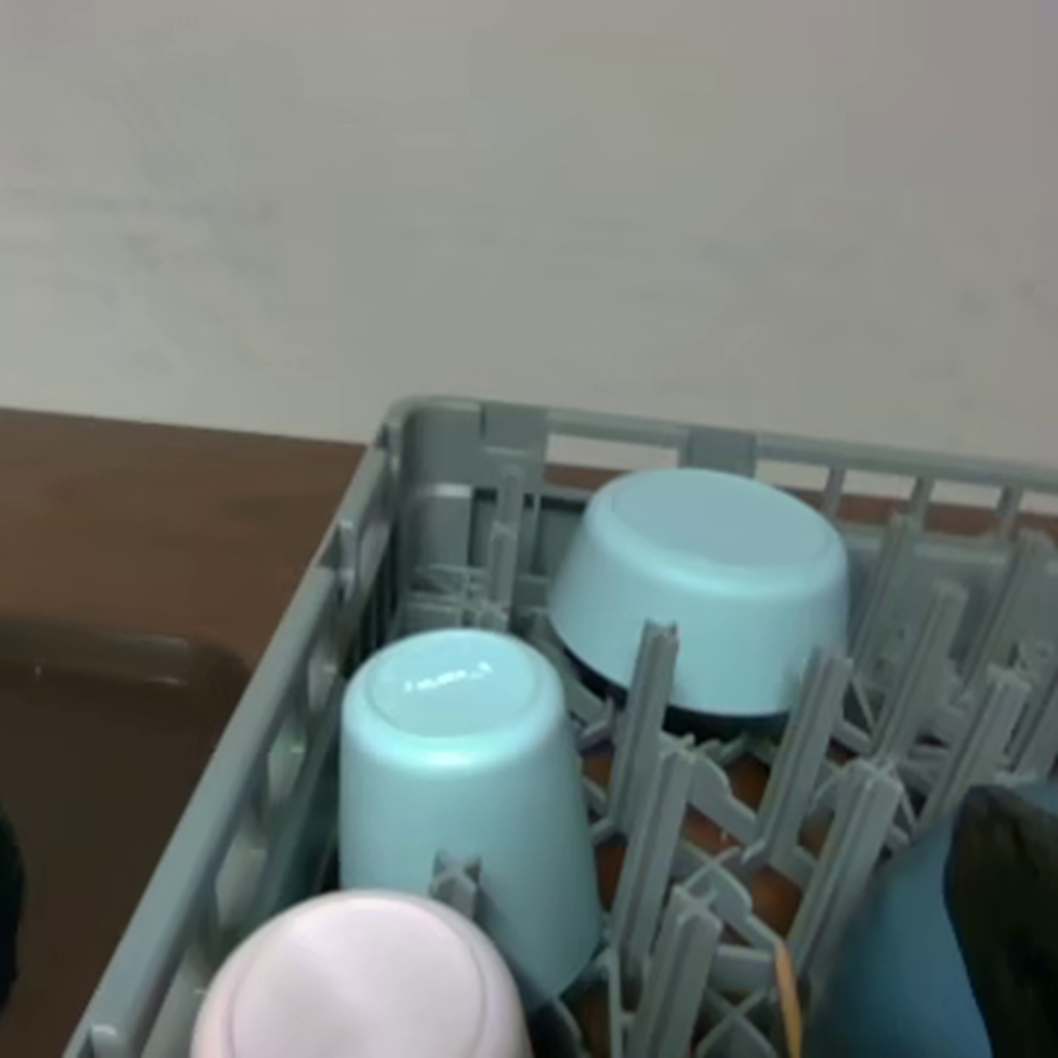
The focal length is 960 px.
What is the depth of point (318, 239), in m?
0.576
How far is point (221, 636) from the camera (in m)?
0.433
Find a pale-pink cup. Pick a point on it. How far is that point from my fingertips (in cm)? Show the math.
Where the fingertips would meet: pixel (459, 874), depth ≈ 9.5 cm
Pale-pink cup: pixel (362, 994), depth ≈ 16.6 cm
Forward = object depth − fingertip depth = 16.6 − 9.5 = 7.1 cm
Right of the fingertips ≈ -1.7 cm
Down from the fingertips ≈ 4.7 cm
Straight-line distance = √(forward² + right² + down²) = √(7.1² + (-1.7)² + 4.7²) = 8.7 cm
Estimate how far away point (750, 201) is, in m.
0.546
